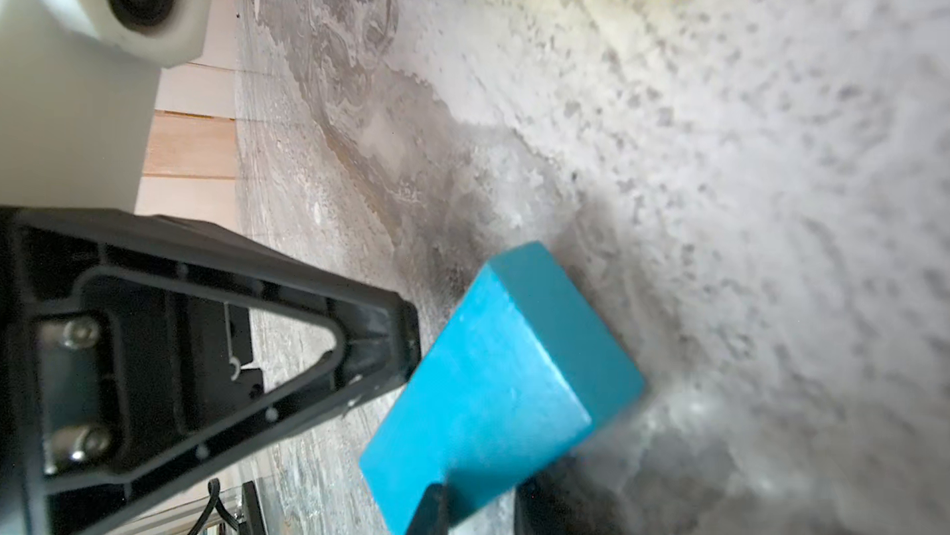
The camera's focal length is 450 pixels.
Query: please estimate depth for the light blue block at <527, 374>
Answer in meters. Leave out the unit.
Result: 0.071
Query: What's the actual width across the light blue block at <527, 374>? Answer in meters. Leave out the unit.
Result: 0.028
